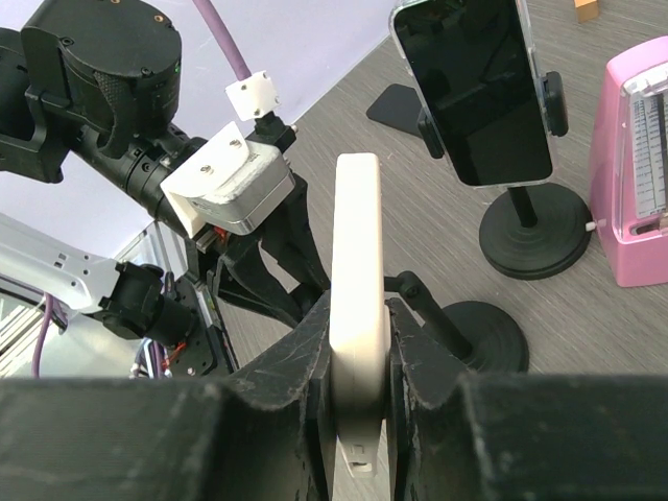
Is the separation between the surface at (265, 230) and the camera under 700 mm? Yes.
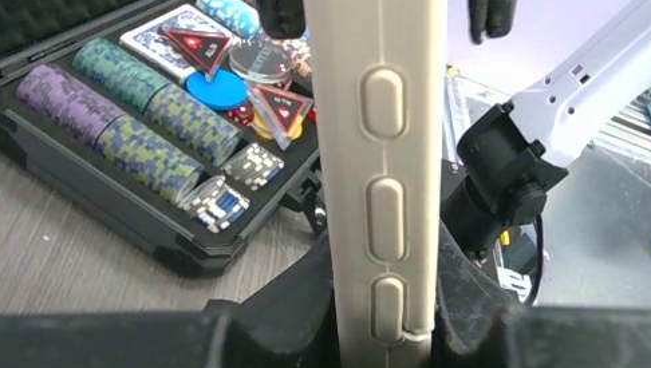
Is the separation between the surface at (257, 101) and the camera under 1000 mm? Yes.
